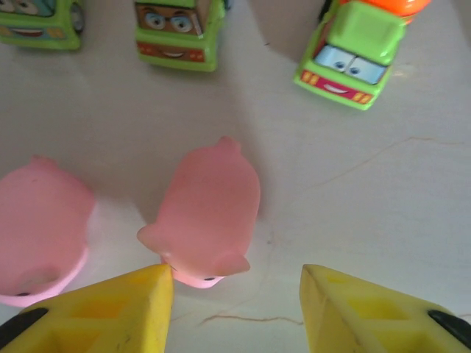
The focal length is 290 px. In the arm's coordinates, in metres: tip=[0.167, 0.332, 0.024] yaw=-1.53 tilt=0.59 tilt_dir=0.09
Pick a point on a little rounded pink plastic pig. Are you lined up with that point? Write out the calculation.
Little rounded pink plastic pig: pixel (46, 205)
Where the gripper would land: (239, 272)
Offset right in the image ≈ -0.058 m
Offset up in the image ≈ 0.024 m
Image right, in the arm's axes = (cos(yaw), sin(yaw)) = (cos(-1.53), sin(-1.53)) = (0.041, -0.999)
Image up, in the arm's axes = (-sin(yaw), cos(yaw)) = (0.999, 0.041)
Move = offset right · image right + offset up · image up = -0.058 · (0.041, -0.999) + 0.024 · (0.999, 0.041) = (0.022, 0.059) m
Target = tip + move = (0.167, 0.332) + (0.022, 0.059) = (0.189, 0.391) m
Length of the move = √(0.022² + 0.059²) = 0.063 m
Lined up (within 0.02 m)? 0.063 ≥ 0.02, so no
